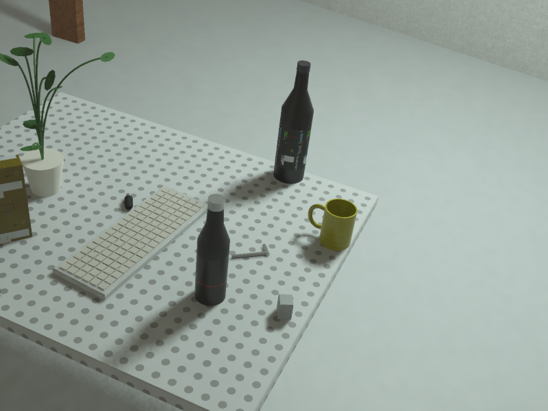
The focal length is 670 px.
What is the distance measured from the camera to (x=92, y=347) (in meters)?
1.17

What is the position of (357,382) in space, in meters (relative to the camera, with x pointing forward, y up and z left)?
(1.959, -0.517, -0.243)

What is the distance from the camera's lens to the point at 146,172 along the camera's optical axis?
1.62 meters

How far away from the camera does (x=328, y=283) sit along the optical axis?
136.8 centimetres

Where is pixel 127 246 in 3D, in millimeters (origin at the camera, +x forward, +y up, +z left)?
(1366, -84, 298)

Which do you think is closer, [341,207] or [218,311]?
[218,311]

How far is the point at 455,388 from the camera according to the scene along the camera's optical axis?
77.89 inches

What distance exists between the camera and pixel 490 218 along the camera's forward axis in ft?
8.87

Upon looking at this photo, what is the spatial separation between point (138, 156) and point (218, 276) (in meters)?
0.55

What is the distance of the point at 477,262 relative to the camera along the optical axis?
8.095ft

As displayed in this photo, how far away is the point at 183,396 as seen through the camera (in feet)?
3.63

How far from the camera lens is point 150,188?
156.5 centimetres

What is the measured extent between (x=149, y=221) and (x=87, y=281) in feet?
0.71

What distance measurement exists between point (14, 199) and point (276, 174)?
24.21 inches

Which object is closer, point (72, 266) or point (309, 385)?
point (72, 266)

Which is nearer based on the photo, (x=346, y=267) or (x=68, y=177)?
(x=68, y=177)

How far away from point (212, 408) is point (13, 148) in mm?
902
